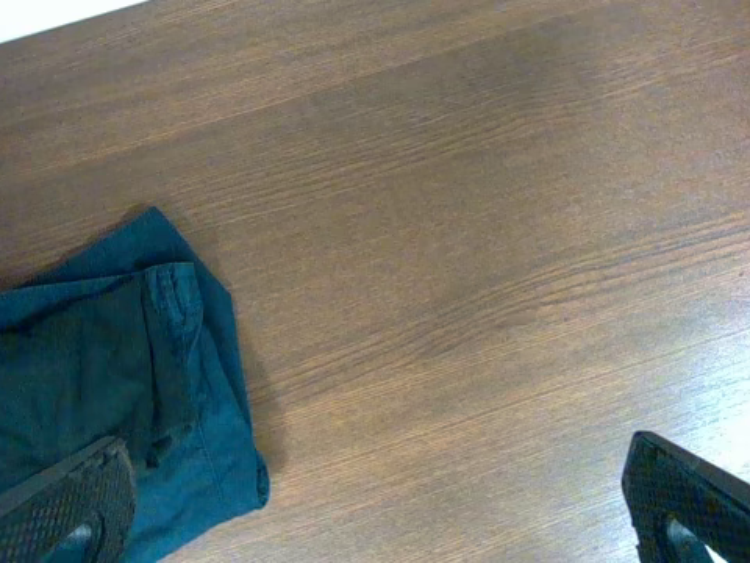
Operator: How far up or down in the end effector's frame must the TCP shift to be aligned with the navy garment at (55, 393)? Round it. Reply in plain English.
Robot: The gripper's vertical error to the navy garment at (55, 393), expressed in its own frame, is 7 inches down.
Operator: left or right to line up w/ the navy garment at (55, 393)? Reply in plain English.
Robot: Relative to the gripper, the navy garment at (55, 393) is on the left.
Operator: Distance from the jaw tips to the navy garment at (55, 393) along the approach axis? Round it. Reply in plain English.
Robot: The remaining forward travel before the fingers are even with the navy garment at (55, 393) is 9 inches.
